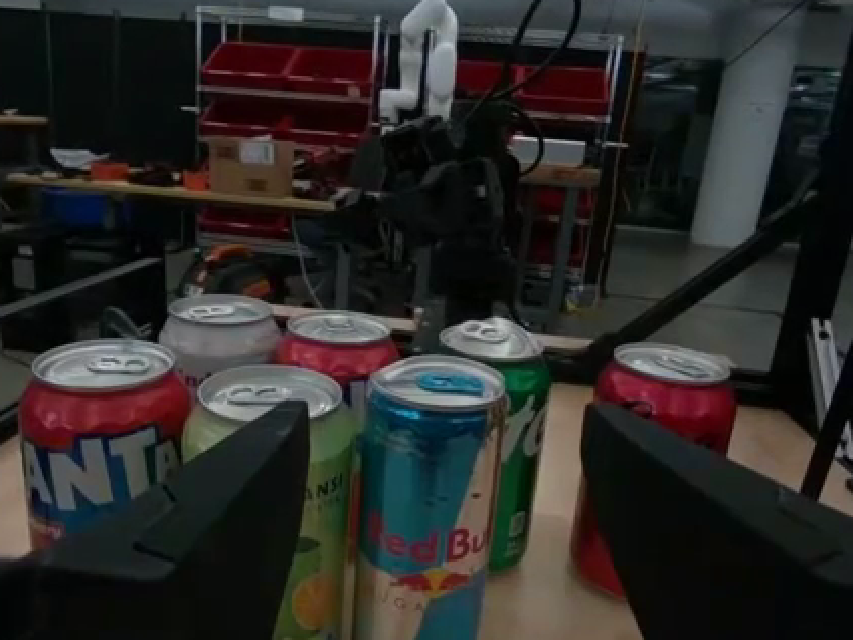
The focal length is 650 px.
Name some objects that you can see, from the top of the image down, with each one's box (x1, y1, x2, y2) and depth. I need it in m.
- red storage bin: [201, 42, 296, 91], 3.959 m
- red storage bin: [286, 48, 372, 97], 3.864 m
- red storage bin: [515, 66, 608, 115], 3.605 m
- red storage bin: [199, 99, 288, 139], 3.909 m
- red storage bin: [290, 103, 368, 147], 3.849 m
- cardboard box: [205, 137, 294, 197], 2.809 m
- red storage bin: [533, 187, 595, 219], 3.361 m
- silver soda can: [159, 294, 280, 388], 0.327 m
- red soda can: [276, 312, 400, 557], 0.316 m
- dark green soda can: [441, 316, 551, 572], 0.320 m
- red soda can: [18, 340, 191, 549], 0.243 m
- red soda can: [571, 342, 736, 598], 0.295 m

